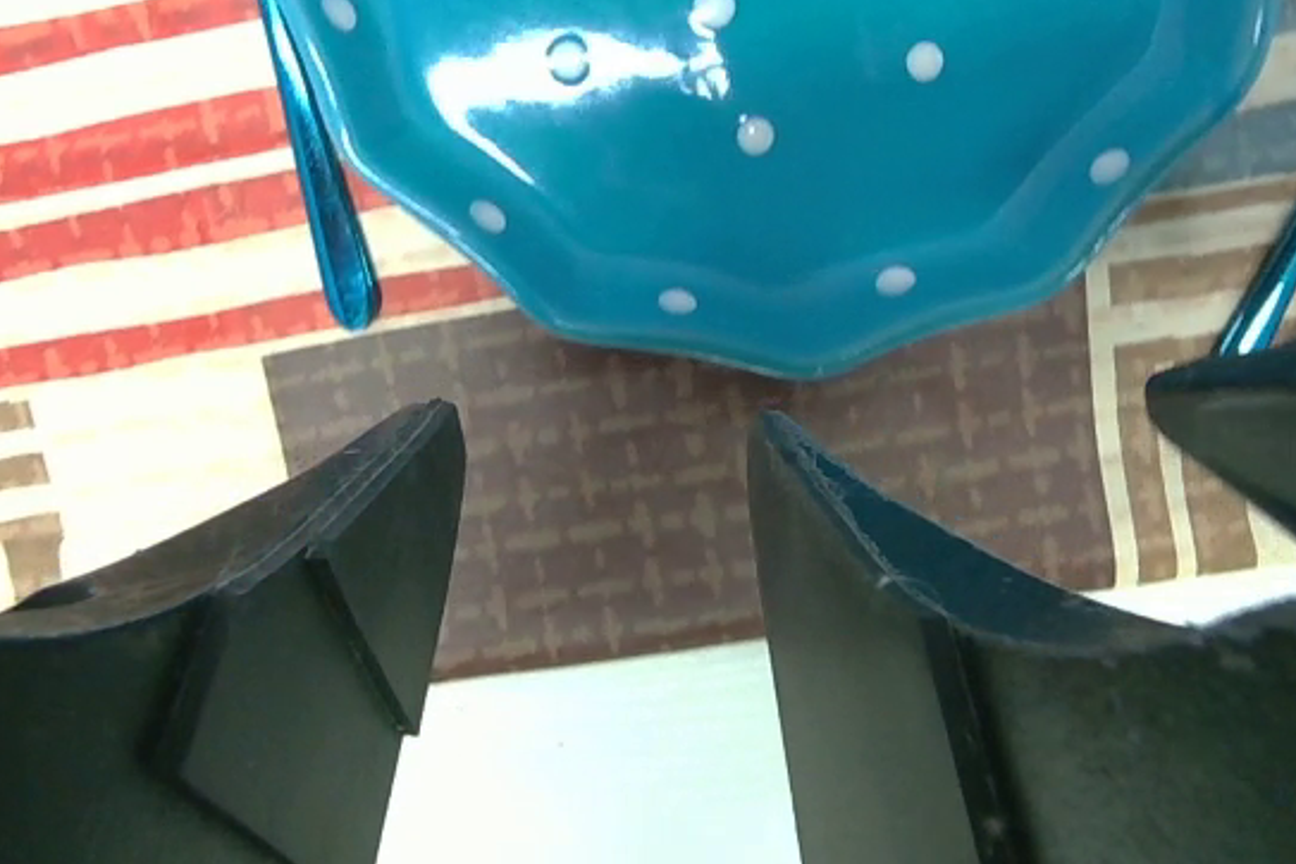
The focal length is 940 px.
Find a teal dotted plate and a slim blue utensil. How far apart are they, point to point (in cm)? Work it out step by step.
Teal dotted plate: pixel (784, 53), depth ≈ 18.8 cm
Slim blue utensil: pixel (342, 256), depth ≈ 20.5 cm
Difference across the image ≈ 10.2 cm
Depth difference = 20.5 − 18.8 = 1.7 cm
Distance = √(difference across the image² + depth difference²) = √(10.2² + 1.7²) = 10.3 cm
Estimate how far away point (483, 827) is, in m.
0.233
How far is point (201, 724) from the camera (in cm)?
6.7
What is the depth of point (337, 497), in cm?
10.3
